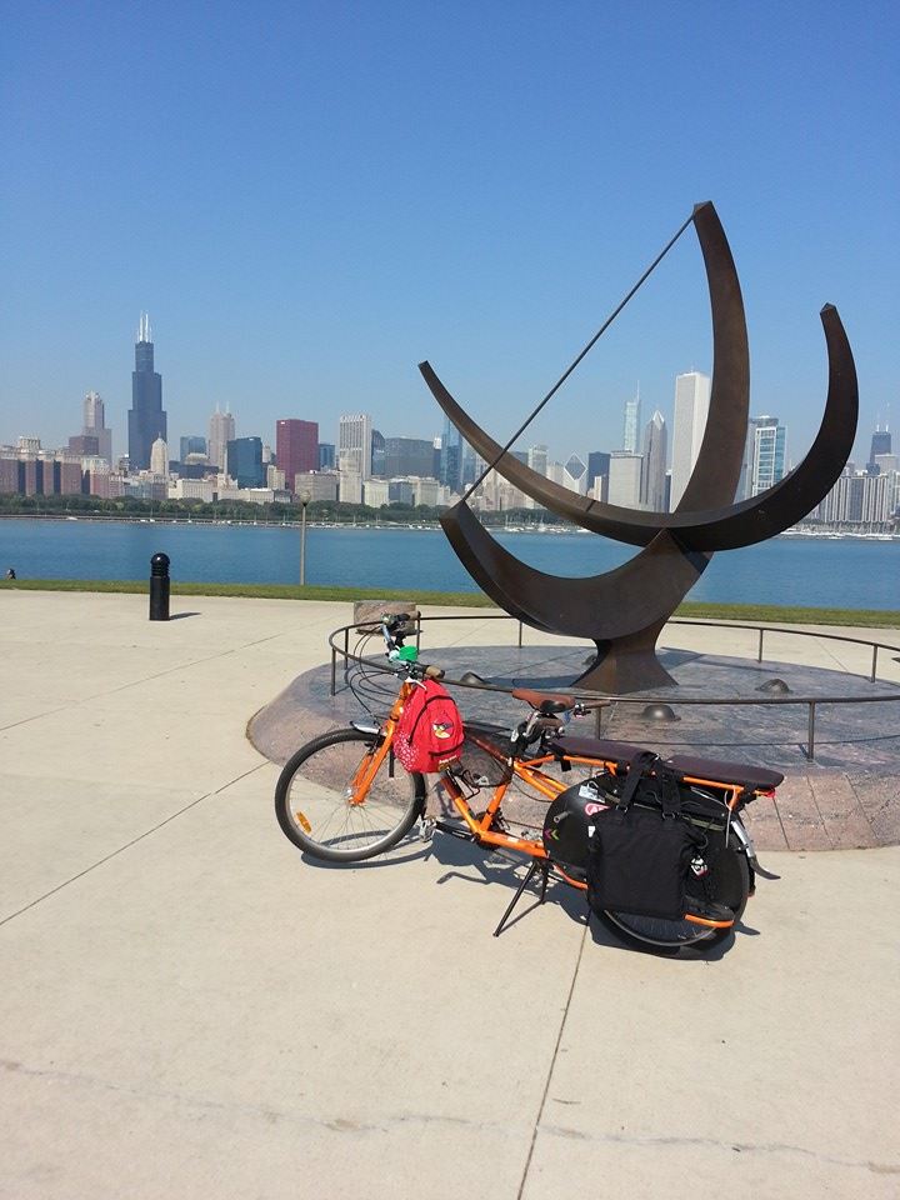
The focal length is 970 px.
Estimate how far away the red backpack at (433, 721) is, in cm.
403.9
